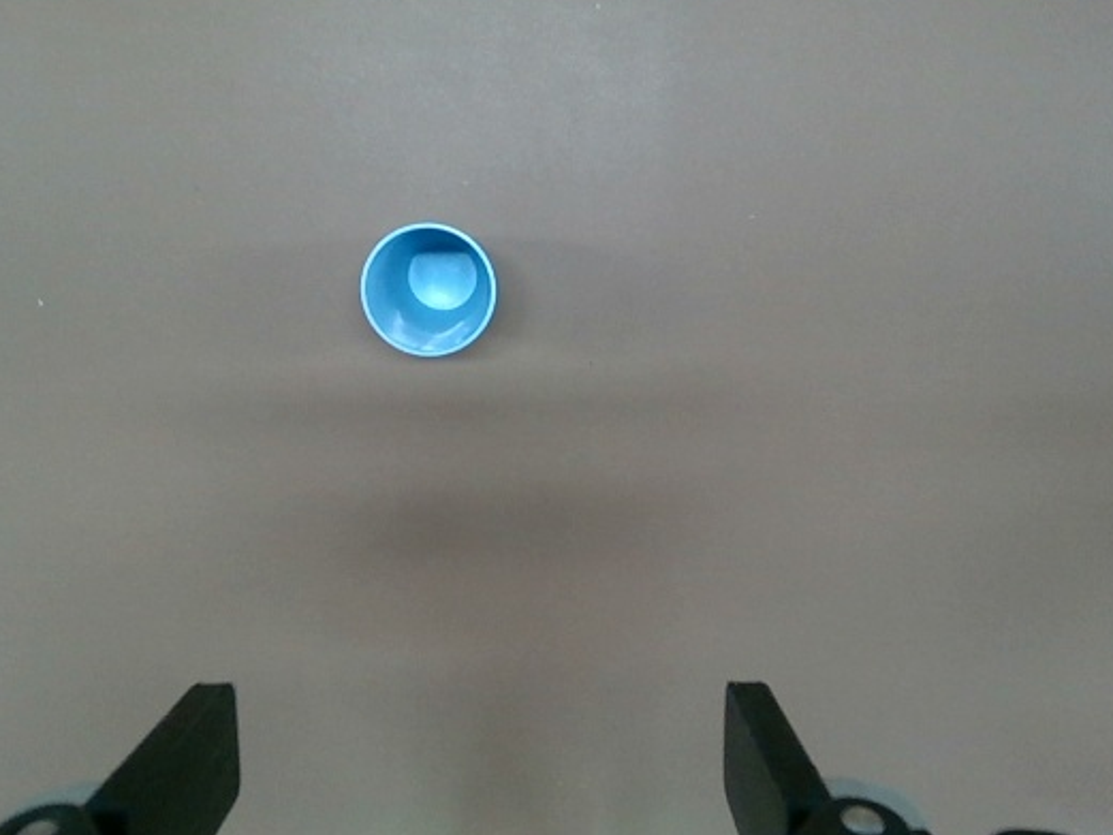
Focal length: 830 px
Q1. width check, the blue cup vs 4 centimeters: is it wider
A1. Yes

